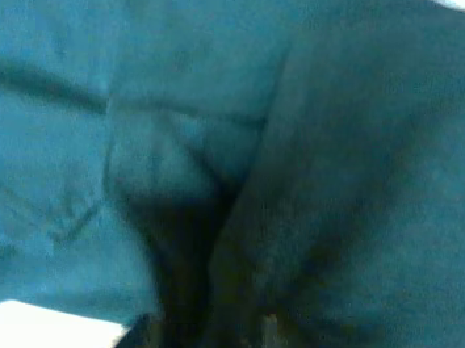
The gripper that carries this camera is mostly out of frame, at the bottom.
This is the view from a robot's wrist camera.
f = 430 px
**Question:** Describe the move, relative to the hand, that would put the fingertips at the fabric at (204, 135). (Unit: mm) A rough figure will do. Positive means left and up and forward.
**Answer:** [+3, +10, +111]

